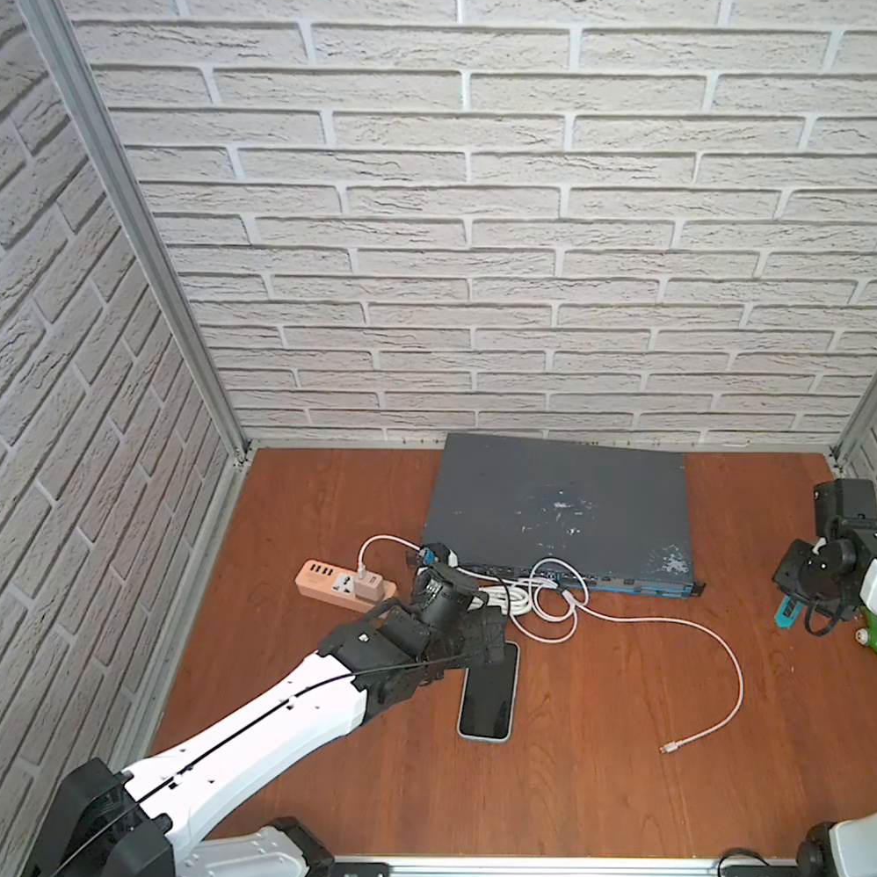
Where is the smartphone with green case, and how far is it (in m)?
(489, 706), 1.085 m
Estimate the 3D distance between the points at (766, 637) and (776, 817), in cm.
26.3
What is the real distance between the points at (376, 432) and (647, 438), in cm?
53.6
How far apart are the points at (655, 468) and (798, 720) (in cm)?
47.4
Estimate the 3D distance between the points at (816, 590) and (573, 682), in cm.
36.1
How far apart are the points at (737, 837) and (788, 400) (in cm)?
75.9
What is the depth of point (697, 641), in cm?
97.2
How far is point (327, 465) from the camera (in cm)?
120.5
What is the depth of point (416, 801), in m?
0.83
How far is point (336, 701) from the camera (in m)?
0.54
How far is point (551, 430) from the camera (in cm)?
124.5
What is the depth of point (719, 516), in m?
1.14
